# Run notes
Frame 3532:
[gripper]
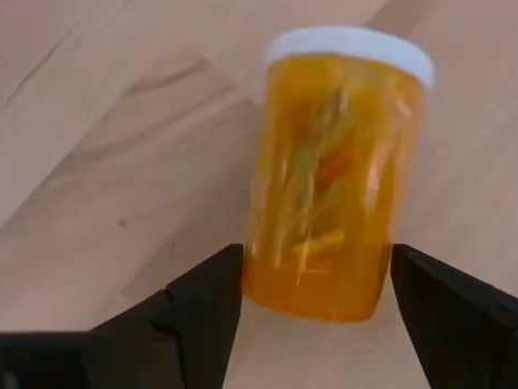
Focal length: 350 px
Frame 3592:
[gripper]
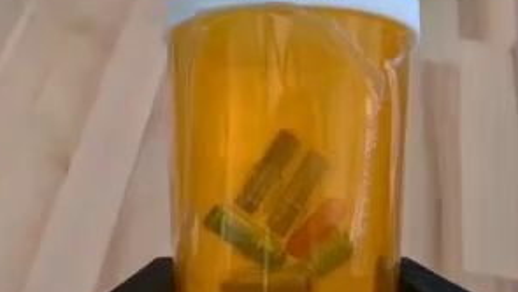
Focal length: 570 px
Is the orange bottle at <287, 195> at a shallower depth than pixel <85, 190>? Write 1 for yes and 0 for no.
1
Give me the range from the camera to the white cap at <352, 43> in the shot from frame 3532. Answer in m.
0.084 m
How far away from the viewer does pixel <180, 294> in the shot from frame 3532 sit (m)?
0.073 m
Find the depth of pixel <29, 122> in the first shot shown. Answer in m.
0.131 m
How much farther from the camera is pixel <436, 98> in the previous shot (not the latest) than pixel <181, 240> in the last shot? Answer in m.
0.024 m
